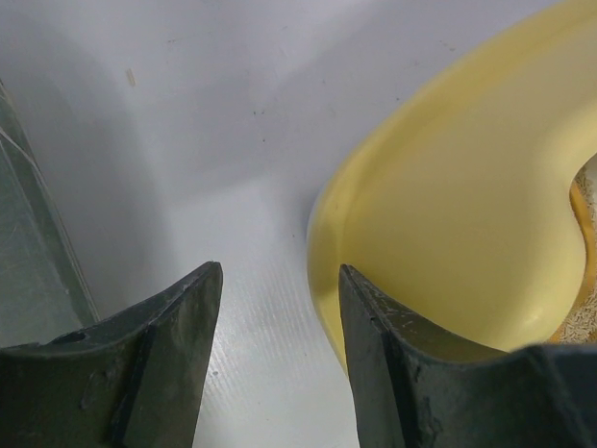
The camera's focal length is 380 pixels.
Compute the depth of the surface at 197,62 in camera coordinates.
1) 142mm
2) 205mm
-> 2) 205mm
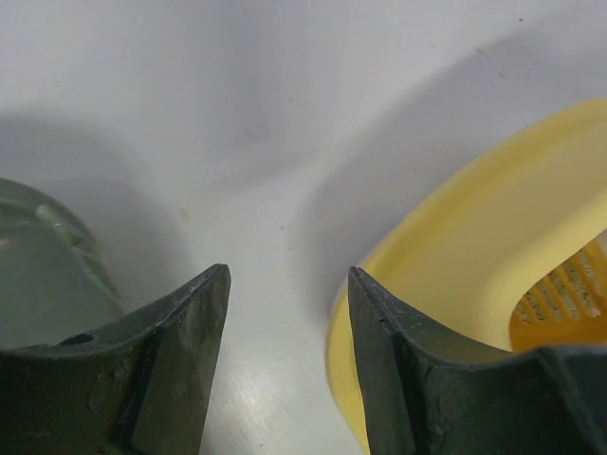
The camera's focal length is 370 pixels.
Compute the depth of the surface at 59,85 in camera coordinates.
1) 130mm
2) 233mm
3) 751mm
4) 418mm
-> 2) 233mm
